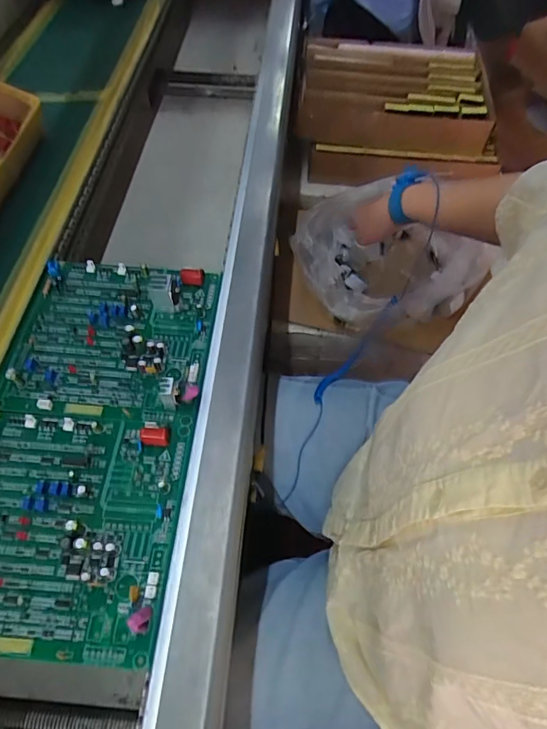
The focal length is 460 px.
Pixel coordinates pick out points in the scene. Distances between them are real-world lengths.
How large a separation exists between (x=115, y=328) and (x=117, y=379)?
57mm

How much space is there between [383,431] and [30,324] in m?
0.35

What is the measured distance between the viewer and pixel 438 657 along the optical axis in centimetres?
25.6

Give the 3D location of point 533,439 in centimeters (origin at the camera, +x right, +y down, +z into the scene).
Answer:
(13.2, 3.8, 23.4)

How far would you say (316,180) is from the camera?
921 millimetres

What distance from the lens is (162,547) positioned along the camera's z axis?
0.35 metres

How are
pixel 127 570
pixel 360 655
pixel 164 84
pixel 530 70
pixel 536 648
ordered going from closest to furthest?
1. pixel 536 648
2. pixel 127 570
3. pixel 360 655
4. pixel 164 84
5. pixel 530 70

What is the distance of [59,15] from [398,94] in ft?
2.04

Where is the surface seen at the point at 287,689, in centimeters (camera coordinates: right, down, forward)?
(1.3, 29.9, 42.5)

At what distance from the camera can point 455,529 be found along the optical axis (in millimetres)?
257

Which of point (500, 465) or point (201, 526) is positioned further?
point (201, 526)

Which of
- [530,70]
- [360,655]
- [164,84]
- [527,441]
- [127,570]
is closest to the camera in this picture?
[527,441]

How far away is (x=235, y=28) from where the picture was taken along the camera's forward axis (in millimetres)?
1088

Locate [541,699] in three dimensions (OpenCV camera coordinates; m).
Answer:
(0.118, 0.148, 0.204)

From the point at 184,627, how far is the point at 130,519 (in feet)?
0.30

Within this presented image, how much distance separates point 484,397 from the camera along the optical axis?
0.27 meters

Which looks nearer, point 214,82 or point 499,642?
point 499,642

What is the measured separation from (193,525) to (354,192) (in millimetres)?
567

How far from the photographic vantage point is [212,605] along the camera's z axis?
12.94 inches

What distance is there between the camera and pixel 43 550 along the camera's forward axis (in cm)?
35.1

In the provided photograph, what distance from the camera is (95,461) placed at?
38.8 centimetres

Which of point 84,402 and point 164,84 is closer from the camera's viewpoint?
point 84,402

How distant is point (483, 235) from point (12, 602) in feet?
1.90
